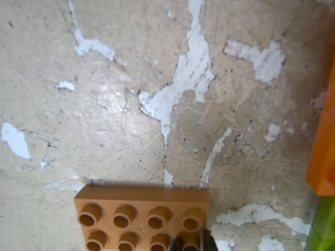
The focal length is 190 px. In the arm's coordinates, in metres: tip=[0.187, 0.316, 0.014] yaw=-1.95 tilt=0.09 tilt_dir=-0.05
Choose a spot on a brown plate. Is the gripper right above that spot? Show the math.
Brown plate: at (141, 220)
Spot straight below the gripper: (192, 248)
Error right in the image ≈ -0.026 m
Error up in the image ≈ 0.016 m
Image right, in the arm's axes = (cos(yaw), sin(yaw)) = (cos(-1.95), sin(-1.95)) = (-0.370, -0.929)
Image up, in the arm's axes = (-sin(yaw), cos(yaw)) = (0.929, -0.370)
Move = error right * image right + error up * image up = -0.026 * (-0.370, -0.929) + 0.016 * (0.929, -0.370) = (0.024, 0.018) m
Goal = tip + move = (0.187, 0.316) + (0.024, 0.018) = (0.211, 0.334) m
Length of the move = sqrt(0.024^2 + 0.018^2) = 0.030 m
Lined up (within 0.02 m)? 0.030 >= 0.02, so no
